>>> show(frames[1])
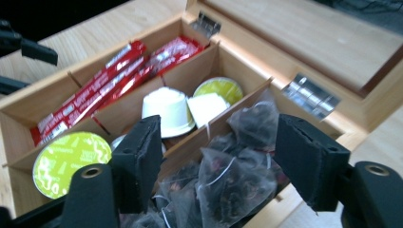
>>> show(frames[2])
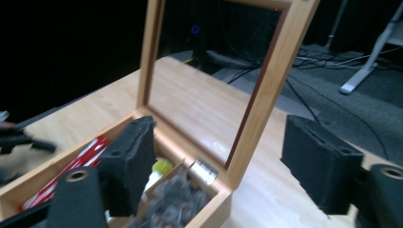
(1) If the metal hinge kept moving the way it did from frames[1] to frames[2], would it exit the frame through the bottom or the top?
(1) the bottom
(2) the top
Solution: (1) the bottom
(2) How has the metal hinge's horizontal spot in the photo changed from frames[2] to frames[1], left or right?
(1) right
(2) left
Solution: (1) right
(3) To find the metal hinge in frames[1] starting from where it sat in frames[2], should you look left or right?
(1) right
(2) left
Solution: (1) right
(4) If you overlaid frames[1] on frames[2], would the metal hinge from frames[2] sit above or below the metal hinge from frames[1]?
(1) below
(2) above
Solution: (1) below
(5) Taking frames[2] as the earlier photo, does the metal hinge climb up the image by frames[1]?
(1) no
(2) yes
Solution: (2) yes
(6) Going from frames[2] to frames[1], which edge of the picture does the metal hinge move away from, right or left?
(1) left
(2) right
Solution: (1) left
